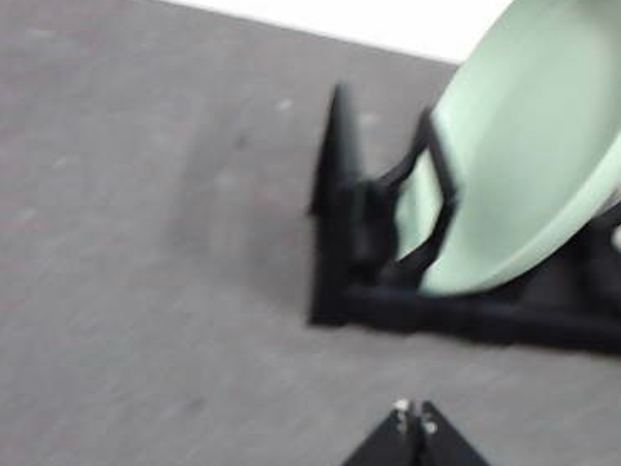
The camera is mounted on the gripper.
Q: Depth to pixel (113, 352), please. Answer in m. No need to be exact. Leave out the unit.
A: 0.33
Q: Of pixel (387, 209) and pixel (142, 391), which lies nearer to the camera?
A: pixel (142, 391)
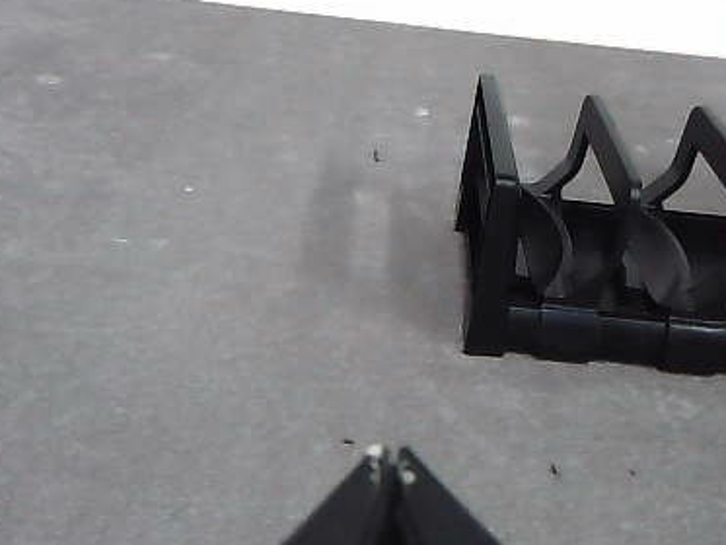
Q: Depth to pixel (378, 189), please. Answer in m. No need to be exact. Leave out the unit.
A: 0.47
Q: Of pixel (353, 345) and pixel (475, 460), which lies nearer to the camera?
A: pixel (475, 460)
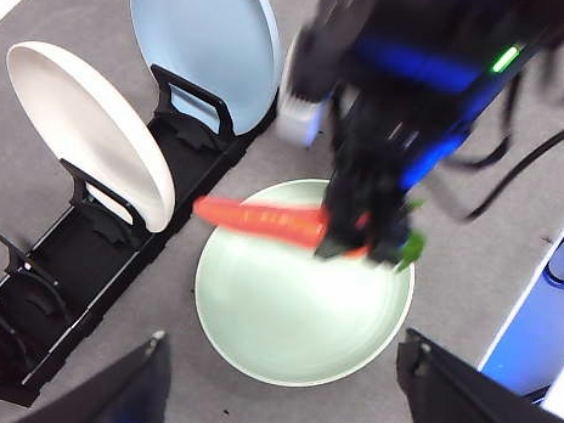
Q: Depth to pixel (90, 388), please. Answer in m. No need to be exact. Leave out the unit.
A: 0.10
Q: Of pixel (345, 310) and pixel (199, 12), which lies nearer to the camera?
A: pixel (345, 310)
